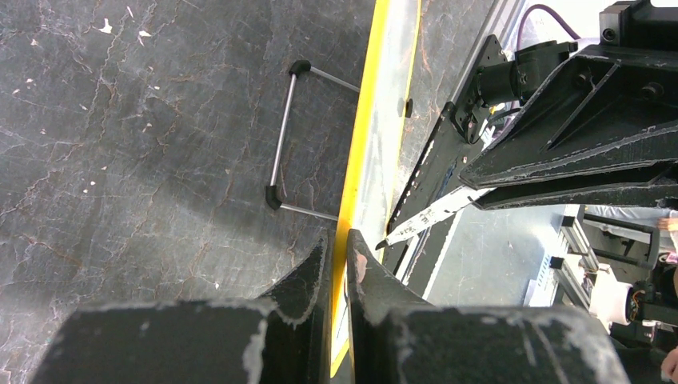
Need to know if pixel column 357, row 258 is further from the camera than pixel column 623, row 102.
No

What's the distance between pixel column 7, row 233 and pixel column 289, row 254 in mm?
219 millimetres

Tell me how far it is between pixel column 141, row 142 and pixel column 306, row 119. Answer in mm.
161 millimetres

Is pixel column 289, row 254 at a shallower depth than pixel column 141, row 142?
No

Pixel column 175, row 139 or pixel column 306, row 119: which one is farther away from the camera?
Pixel column 306, row 119

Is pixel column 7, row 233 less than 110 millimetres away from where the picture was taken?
No

